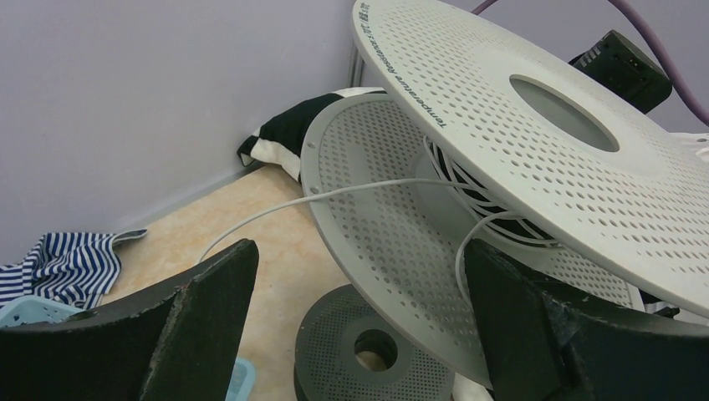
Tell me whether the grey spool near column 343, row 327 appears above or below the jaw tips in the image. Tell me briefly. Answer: In the image, the grey spool near column 343, row 327 is below the jaw tips.
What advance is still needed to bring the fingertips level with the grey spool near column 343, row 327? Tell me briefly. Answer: Roughly 0.092 m.
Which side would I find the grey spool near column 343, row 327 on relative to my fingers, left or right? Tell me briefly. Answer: Going by the photo, left.
